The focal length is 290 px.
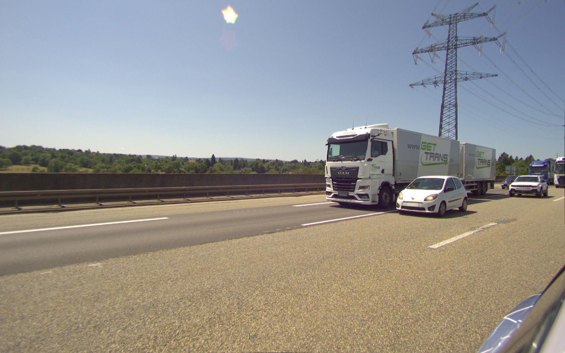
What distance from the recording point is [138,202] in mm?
13853

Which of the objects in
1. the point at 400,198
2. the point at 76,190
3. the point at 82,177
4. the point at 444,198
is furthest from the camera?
the point at 82,177

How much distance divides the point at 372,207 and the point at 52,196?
13.5 m

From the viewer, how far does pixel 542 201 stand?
53.8 feet

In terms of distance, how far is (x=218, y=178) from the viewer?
17.8 metres

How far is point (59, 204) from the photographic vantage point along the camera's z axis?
39.9ft

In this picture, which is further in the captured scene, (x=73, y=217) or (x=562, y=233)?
(x=73, y=217)

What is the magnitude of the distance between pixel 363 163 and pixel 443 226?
4488 millimetres

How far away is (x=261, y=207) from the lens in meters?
13.0

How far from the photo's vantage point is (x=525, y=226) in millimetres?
8246

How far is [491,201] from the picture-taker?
16722 mm

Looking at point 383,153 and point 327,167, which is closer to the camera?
point 383,153

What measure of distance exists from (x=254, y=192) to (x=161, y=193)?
653 centimetres

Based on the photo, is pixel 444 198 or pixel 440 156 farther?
pixel 440 156

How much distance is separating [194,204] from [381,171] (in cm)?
874

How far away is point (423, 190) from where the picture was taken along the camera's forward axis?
10.9 meters

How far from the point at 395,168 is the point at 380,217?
404cm

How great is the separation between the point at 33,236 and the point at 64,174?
6993 millimetres

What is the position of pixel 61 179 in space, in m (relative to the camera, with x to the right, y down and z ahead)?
(-9.54, 0.24, 12.82)

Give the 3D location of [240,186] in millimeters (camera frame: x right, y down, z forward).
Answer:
(-2272, 740, 17402)

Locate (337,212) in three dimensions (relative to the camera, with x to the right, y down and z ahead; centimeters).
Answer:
(233, 149, 1147)

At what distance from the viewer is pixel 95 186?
44.8 ft

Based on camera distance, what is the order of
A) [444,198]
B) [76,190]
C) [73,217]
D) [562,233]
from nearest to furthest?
[562,233]
[73,217]
[444,198]
[76,190]
